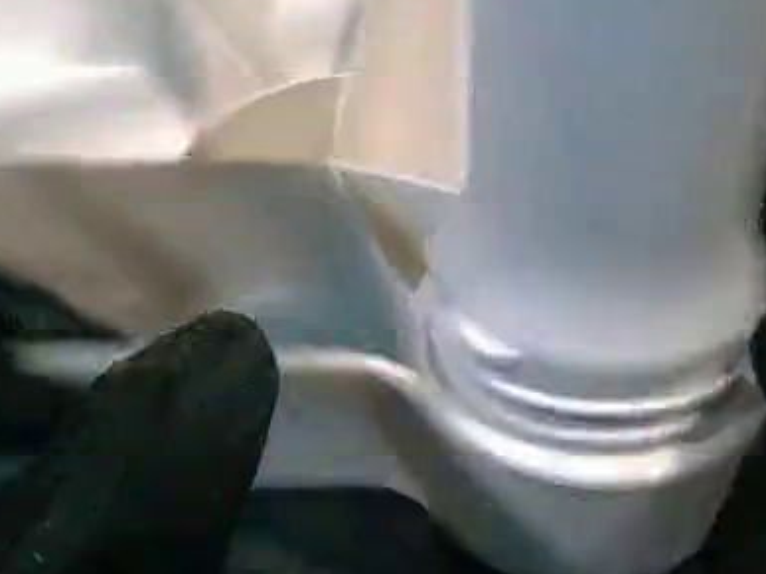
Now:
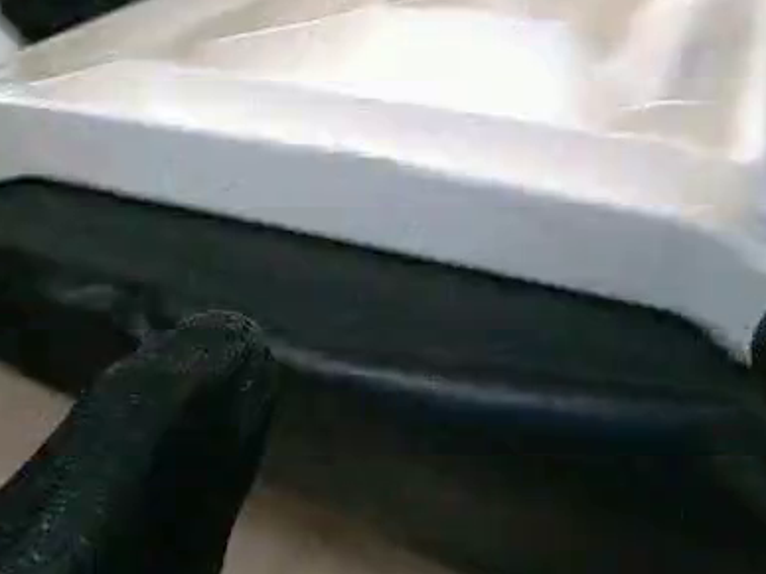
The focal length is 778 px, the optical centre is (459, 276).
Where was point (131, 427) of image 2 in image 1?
on the gripper
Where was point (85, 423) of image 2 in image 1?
on the gripper
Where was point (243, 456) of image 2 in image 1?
on the gripper
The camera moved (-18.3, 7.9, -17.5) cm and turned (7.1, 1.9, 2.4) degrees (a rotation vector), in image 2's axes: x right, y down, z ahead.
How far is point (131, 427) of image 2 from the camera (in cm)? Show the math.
Match in image 1: it moves with the camera, so can't triangulate
Depth ~ 7.1 cm
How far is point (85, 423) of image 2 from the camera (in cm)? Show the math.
Match in image 1: it moves with the camera, so can't triangulate
Depth ~ 7.1 cm
